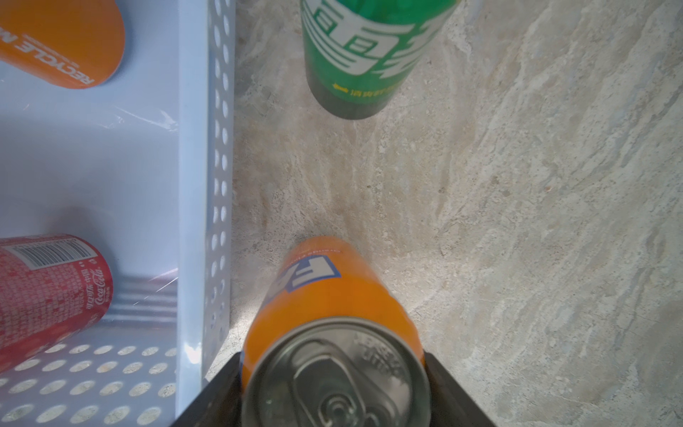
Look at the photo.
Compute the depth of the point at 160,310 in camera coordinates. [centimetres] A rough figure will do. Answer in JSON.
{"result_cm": 18}
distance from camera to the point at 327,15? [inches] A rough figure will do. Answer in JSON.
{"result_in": 3}
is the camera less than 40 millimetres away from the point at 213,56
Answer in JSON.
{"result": false}
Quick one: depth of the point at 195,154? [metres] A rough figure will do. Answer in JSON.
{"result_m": 0.09}
